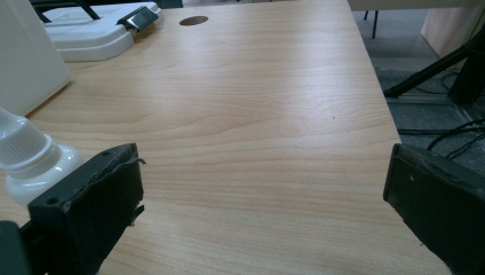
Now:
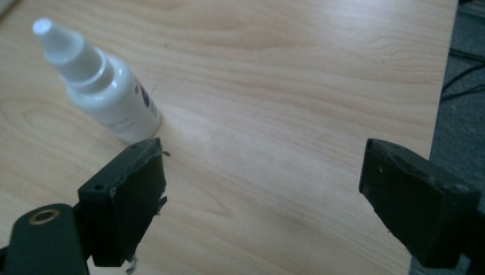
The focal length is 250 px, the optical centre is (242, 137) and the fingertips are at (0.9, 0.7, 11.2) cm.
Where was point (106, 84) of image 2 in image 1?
[48, 167]
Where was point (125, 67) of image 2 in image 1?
[76, 153]
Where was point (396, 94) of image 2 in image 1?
[357, 139]
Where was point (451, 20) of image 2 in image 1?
[375, 80]
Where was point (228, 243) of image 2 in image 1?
out of view
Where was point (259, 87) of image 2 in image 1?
[224, 163]
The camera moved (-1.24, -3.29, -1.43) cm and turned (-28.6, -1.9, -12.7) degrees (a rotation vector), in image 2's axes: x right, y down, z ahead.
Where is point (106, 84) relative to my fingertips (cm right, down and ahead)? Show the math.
In image 1: (48, 167)
Lens distortion: small
Without the rotation = (48, 167) rotated by (28.6, 1.9, 12.7) degrees = (52, -10)
Parallax in y = -10 - 84 = -94 px
Pixels from centre = -10 - 137 = -147 px
Depth = (focal length * move down - pixels from centre * move ahead) / parallax = (250 * (-3.29) - (-147) * (-1.43)) / (-94) = (-822.5 - 210.21) / (-94) = -1032.71 / (-94) = 11.0 cm
Right of the camera = (x - centre x) * depth / focal length = (106 - 242) * 11.0 / 250 = -6.0 cm
Down from the camera = (y - centre y) * depth / focal length = (84 - 137) * 11.0 / 250 = -2.3 cm
From the fingertips = (right, down, depth) - fingertips = (-6.0, -2.3, 11.0) - (0.9, 0.7, 11.2) = (-6.9, -3.0, -0.2) cm
Between the fingers? no
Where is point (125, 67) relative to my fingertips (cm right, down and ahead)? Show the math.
In image 1: (76, 153)
Lens distortion: small
Without the rotation = (76, 153) rotated by (28.6, 1.9, 12.7) degrees = (81, -20)
Parallax in y = -20 - 67 = -87 px
Pixels from centre = -20 - 137 = -157 px
Depth = (focal length * move down - pixels from centre * move ahead) / parallax = (250 * (-3.29) - (-157) * (-1.43)) / (-87) = (-822.5 - 224.51) / (-87) = -1047.01 / (-87) = 12.0 cm
Right of the camera = (x - centre x) * depth / focal length = (125 - 242) * 12.0 / 250 = -5.6 cm
Down from the camera = (y - centre y) * depth / focal length = (67 - 137) * 12.0 / 250 = -3.4 cm
From the fingertips = (right, down, depth) - fingertips = (-5.6, -3.4, 12.0) - (0.9, 0.7, 11.2) = (-6.5, -4.1, 0.8) cm
Between the fingers? no
